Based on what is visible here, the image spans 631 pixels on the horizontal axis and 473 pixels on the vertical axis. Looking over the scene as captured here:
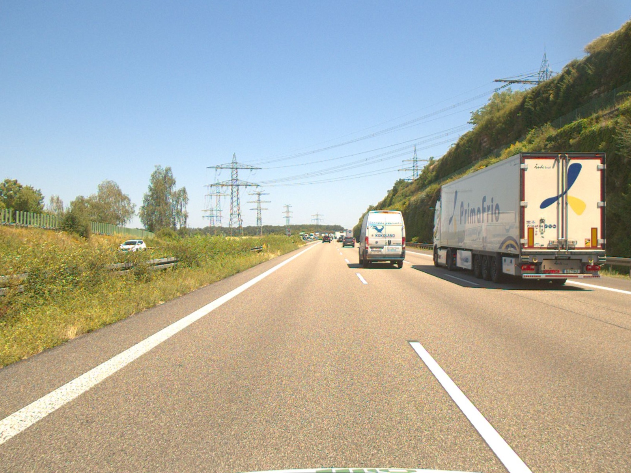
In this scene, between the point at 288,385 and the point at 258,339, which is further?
the point at 258,339

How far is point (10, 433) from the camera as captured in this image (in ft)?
16.4

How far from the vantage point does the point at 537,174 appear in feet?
59.6

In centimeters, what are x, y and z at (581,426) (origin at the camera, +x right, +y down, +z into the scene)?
(217, 148, 515)

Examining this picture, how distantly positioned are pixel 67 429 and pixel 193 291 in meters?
12.9

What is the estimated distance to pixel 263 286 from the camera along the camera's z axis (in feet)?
63.9

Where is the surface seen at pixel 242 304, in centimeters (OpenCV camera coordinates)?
(-165, 146, 1445)

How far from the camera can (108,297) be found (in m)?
13.3

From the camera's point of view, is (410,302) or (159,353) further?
(410,302)

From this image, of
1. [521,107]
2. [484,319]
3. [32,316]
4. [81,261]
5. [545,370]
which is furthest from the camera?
[521,107]

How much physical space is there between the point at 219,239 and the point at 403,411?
24.3m

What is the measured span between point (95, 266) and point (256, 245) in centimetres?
3237

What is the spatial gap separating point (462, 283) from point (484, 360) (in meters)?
13.0

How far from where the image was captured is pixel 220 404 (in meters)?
5.84

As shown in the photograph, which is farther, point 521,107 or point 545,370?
point 521,107

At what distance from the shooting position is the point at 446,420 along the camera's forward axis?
17.5 ft

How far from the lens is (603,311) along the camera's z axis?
1323 centimetres

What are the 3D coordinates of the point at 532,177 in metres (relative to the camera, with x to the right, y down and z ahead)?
(6.20, -1.61, 18.00)

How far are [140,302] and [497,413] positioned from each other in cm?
938

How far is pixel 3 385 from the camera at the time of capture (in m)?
6.58

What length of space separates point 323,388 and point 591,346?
15.7ft

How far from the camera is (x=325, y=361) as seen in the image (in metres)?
7.96

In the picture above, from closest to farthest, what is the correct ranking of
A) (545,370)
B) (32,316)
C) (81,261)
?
(545,370) < (32,316) < (81,261)
